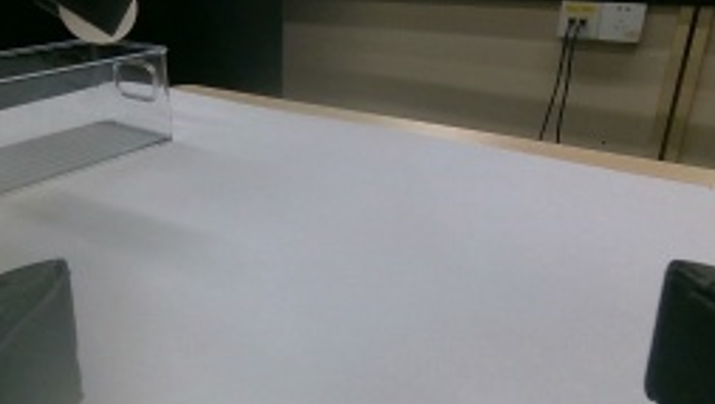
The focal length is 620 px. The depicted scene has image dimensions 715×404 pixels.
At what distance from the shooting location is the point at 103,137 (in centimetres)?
43.9

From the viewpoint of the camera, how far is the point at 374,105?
6.093 feet

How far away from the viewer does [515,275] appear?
0.973 ft

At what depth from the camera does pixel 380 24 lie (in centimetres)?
176.5

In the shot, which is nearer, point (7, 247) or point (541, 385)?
point (541, 385)

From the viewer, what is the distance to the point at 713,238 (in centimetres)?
33.1

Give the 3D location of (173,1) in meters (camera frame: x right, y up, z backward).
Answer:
(-0.333, 0.362, -1.107)

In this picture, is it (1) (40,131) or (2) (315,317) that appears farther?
(1) (40,131)

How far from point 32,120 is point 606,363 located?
361 mm

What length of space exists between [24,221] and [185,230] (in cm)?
10.1

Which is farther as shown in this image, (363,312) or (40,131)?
(40,131)

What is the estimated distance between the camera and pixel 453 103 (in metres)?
1.71

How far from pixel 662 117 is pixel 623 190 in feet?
3.93

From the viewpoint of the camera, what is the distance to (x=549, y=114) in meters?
1.57

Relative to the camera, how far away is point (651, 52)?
142.8 cm

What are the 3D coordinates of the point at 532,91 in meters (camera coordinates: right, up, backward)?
(0.429, 0.270, -1.582)

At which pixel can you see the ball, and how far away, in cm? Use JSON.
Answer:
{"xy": [97, 32], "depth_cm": 31.8}

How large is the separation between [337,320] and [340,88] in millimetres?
1696
